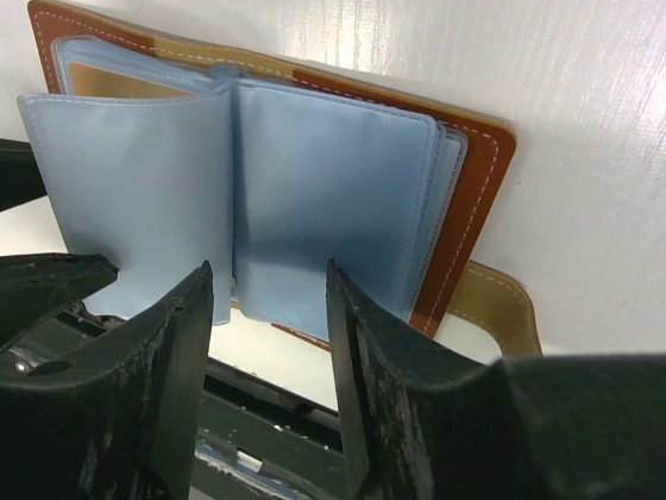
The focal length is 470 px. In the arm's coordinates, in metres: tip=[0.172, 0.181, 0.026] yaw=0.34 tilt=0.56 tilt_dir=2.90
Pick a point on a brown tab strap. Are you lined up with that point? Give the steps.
Brown tab strap: at (500, 304)
Where the gripper would land: (282, 263)
Offset right in the picture: about 0.067 m
Offset up in the picture: about 0.003 m
Picture right, in the arm's axes = (cos(yaw), sin(yaw)) = (cos(0.34), sin(0.34)) = (0.943, 0.333)
Picture up, in the arm's axes = (-sin(yaw), cos(yaw)) = (-0.333, 0.943)
Move = offset right * picture right + offset up * picture up = 0.067 * (0.943, 0.333) + 0.003 * (-0.333, 0.943) = (0.062, 0.025) m
Goal = tip + move = (0.172, 0.181) + (0.062, 0.025) = (0.234, 0.206) m
Distance to move = sqrt(0.062^2 + 0.025^2) = 0.067 m
Lined up (within 0.02 m)? 0.067 >= 0.02, so no
